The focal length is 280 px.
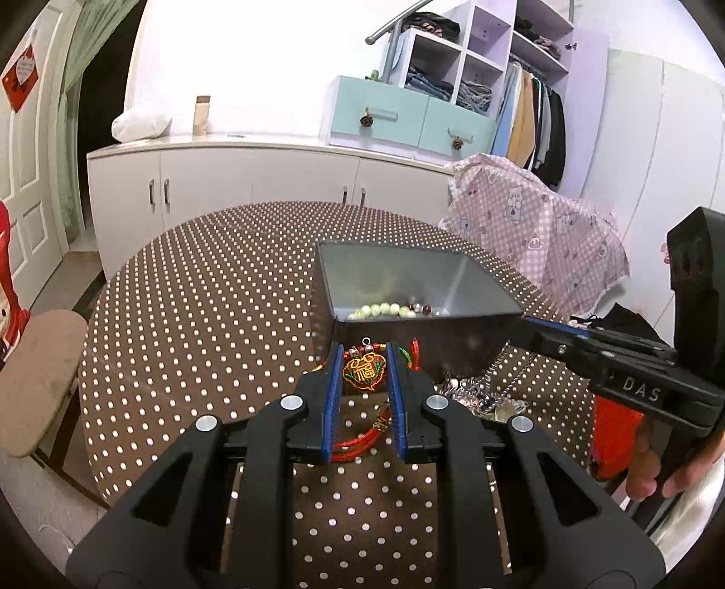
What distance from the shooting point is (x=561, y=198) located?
737mm

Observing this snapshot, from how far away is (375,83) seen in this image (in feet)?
2.842

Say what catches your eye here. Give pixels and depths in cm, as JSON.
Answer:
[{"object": "dark metal box", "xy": [471, 329], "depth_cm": 16.7}, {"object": "red charm", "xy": [365, 373], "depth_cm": 12.5}]

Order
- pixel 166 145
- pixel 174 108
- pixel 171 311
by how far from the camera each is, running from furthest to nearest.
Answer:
pixel 174 108 > pixel 166 145 > pixel 171 311

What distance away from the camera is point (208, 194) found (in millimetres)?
857

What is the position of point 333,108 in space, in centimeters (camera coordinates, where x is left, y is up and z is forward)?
(11.3, 63.6, 89.2)

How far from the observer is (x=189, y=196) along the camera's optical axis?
83.9 centimetres

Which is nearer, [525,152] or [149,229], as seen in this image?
[149,229]

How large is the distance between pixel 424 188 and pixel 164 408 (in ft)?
3.576

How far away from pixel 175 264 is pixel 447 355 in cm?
28.0

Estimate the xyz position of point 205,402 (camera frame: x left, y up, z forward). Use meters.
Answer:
(0.098, -0.075, 0.141)

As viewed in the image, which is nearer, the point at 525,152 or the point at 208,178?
the point at 208,178

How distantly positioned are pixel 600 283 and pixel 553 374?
3.425 feet

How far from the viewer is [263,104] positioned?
1.091 m

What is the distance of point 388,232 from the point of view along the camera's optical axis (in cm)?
43.7

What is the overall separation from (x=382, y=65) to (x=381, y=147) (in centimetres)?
39.8

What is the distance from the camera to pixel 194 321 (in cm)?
19.5

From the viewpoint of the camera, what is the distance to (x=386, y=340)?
15.1cm
